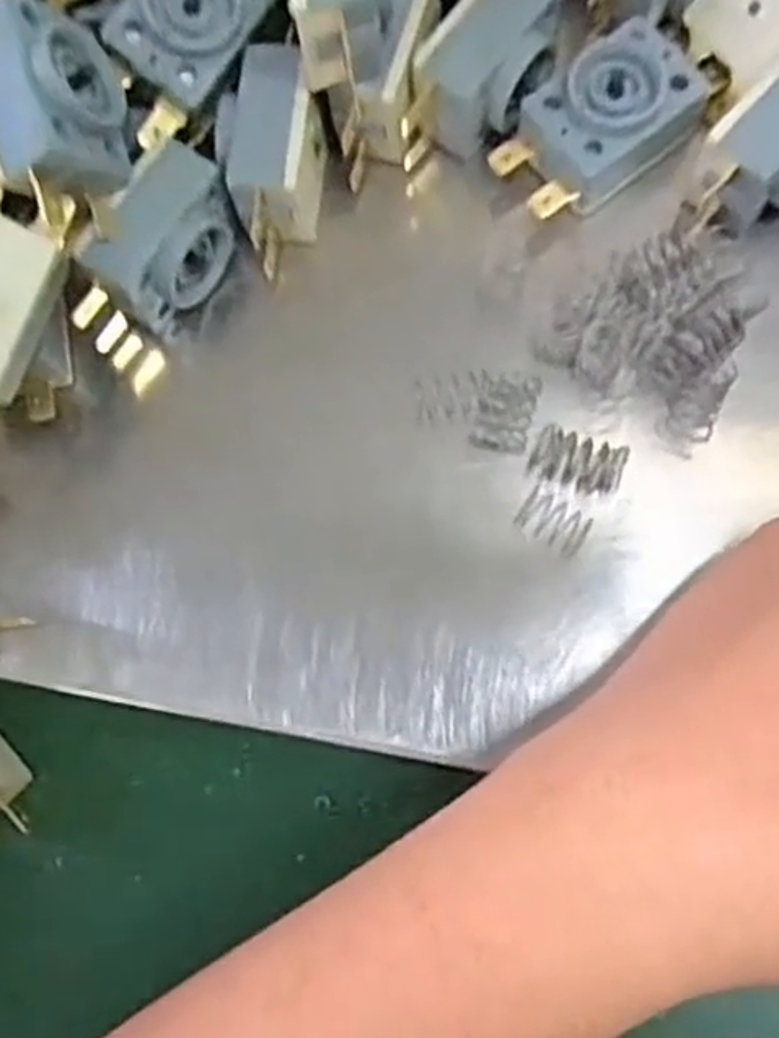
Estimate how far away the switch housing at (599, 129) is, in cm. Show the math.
Opposite edges: (529, 209), (694, 62)
Physical span ~ 5.2 cm
Span in the image = sqrt((694 - 529)**2 + (209 - 62)**2) = 221 px
Focal length ~ 1010 px
Depth = focal length * physical span / span in the image = 1010 * 5.2 / 221 = 23.8 cm
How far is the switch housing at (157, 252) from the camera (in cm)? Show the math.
Opposite edges: (219, 170), (120, 305)
Physical span ~ 4.1 cm
Span in the image = sqrt((219 - 120)**2 + (305 - 170)**2) = 167 px
Depth = focal length * physical span / span in the image = 1010 * 4.1 / 167 = 24.8 cm
